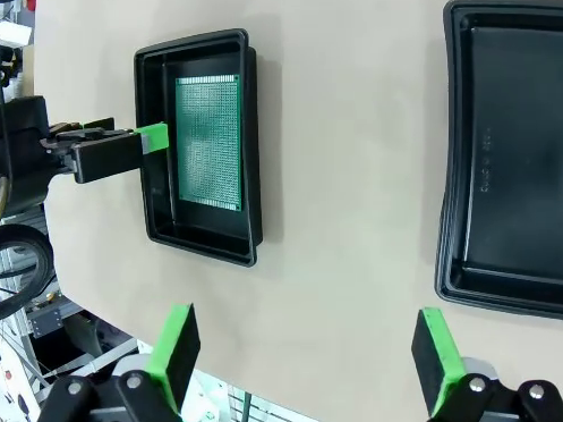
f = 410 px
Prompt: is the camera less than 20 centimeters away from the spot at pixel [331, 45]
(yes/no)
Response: no

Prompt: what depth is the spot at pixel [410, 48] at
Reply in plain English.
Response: Along the camera's viewing axis, the spot at pixel [410, 48] is 25.0 centimeters out.

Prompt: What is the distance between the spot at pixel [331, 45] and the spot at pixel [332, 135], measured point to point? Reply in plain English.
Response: Straight-line distance, the spot at pixel [331, 45] to the spot at pixel [332, 135]: 6.8 centimeters.

